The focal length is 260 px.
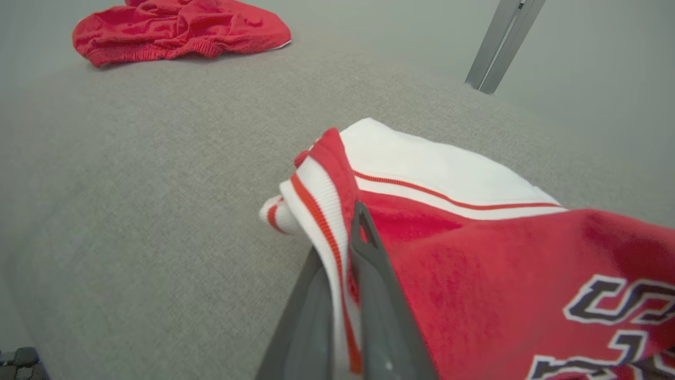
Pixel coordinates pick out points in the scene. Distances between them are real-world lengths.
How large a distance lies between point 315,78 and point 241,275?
0.779 feet

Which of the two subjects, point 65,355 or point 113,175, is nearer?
point 65,355

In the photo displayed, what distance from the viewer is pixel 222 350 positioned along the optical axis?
0.144 meters

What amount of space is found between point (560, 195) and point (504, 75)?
0.463m

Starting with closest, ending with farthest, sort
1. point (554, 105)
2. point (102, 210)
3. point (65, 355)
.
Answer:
point (65, 355) < point (102, 210) < point (554, 105)

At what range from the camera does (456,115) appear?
28.4 centimetres

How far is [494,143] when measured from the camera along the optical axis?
0.256 meters

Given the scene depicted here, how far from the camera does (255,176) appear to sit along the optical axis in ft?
0.695

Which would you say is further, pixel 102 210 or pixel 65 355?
pixel 102 210

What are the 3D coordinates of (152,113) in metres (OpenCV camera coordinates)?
(-0.186, -0.075, 0.258)

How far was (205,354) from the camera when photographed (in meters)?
0.143

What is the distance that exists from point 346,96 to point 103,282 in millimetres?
264

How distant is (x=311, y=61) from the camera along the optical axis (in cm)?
33.8

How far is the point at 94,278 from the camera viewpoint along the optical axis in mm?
168

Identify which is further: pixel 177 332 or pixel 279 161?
pixel 279 161

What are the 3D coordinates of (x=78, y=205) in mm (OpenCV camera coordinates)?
(-206, 14, 199)

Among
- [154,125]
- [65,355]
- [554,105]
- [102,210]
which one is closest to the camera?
[65,355]

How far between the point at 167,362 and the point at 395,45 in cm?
76.4

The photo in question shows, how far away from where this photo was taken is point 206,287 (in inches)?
6.39

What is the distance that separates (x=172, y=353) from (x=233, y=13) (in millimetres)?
401

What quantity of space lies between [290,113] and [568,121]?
0.603 m

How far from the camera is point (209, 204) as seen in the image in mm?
196

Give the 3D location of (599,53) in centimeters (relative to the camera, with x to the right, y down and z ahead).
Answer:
(47.5, -24.4, 44.4)
